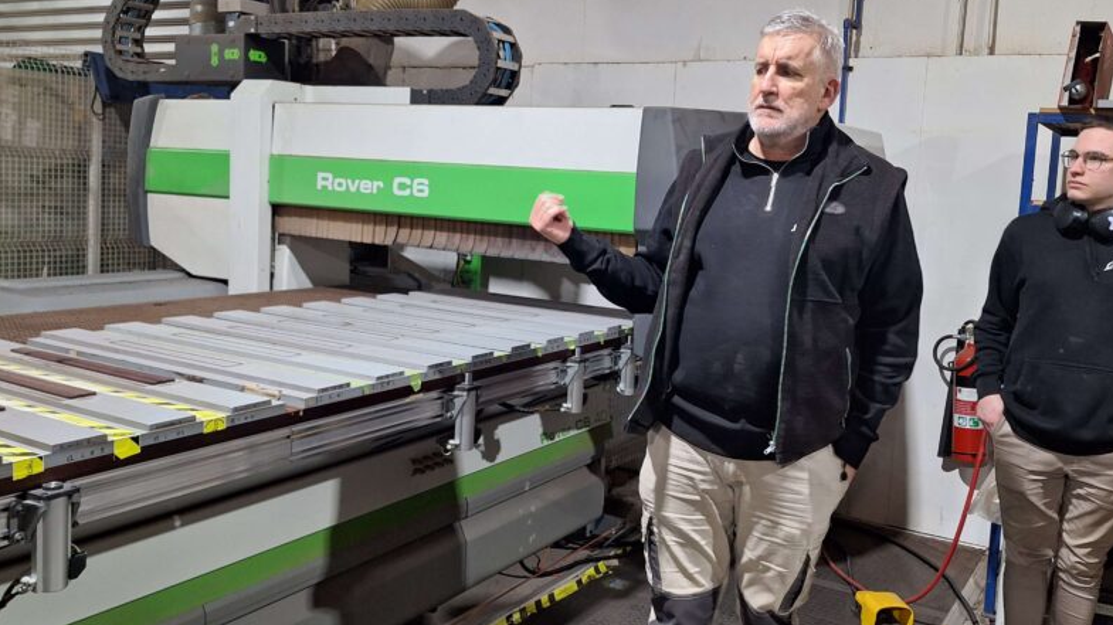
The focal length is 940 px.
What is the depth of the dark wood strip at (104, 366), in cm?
182.5
